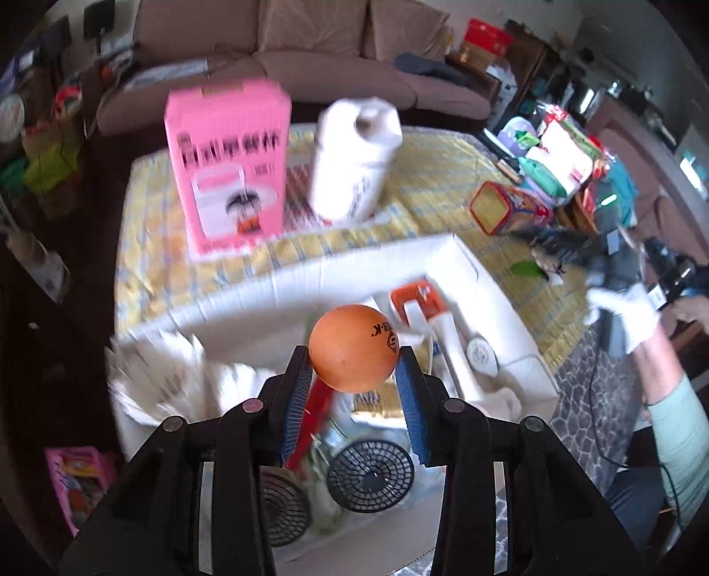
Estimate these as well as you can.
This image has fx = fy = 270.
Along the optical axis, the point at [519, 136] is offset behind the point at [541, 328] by 0.298 m.
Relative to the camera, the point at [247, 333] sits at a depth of 0.209 m.
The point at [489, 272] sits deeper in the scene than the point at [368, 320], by 0.242 m.
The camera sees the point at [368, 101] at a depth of 0.237 m.
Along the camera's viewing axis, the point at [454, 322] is 0.256 m out.
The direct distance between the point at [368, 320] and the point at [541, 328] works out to 0.339 m.
